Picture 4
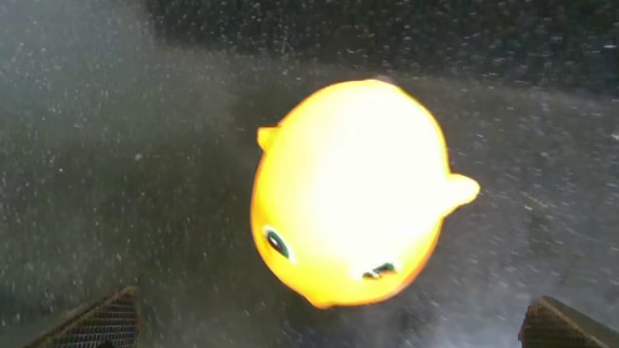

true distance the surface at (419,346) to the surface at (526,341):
12.6 centimeters
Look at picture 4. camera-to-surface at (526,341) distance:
9.6 centimeters
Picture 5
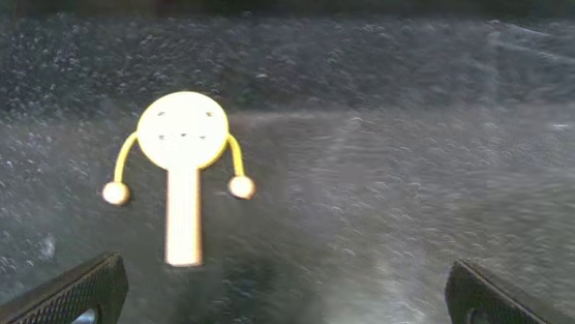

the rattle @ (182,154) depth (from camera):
19.3 centimeters
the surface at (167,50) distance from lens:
22.4 centimeters
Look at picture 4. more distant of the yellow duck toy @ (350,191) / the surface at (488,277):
the surface at (488,277)
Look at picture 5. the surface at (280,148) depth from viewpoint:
21.0 centimeters
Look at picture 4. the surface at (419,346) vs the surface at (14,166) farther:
the surface at (14,166)
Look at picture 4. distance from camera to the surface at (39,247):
24.7 centimeters
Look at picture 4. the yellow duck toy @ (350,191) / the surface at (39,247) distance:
23.1 centimeters
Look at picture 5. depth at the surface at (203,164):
19.6 centimeters
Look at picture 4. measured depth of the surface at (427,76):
25.8 centimeters
